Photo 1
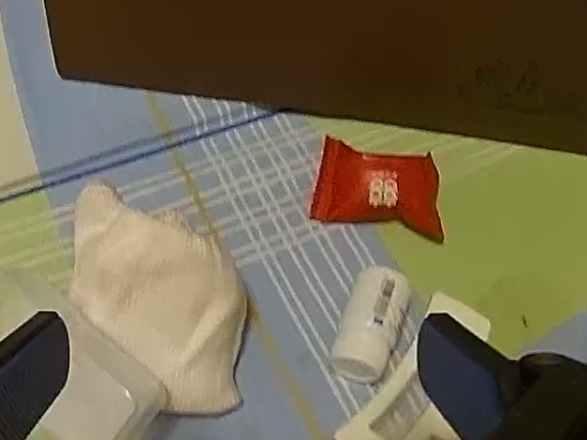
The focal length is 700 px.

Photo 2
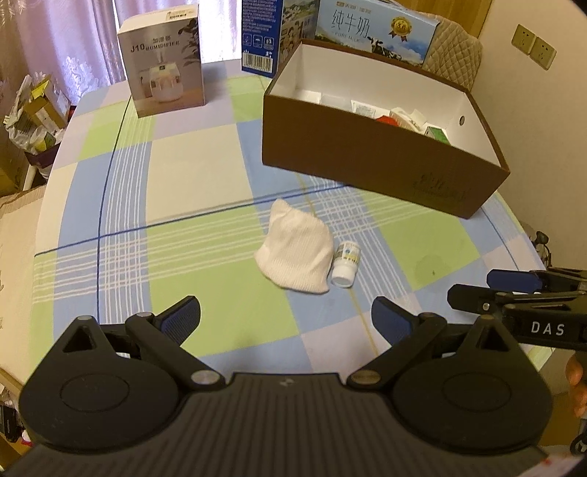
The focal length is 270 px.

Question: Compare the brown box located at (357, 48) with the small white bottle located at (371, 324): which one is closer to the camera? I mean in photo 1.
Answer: The small white bottle.

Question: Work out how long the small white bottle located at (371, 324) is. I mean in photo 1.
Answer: 5.1cm.

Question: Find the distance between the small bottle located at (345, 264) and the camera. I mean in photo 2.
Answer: 28.5cm.

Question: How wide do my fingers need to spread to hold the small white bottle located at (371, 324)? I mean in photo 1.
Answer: 2.6cm.

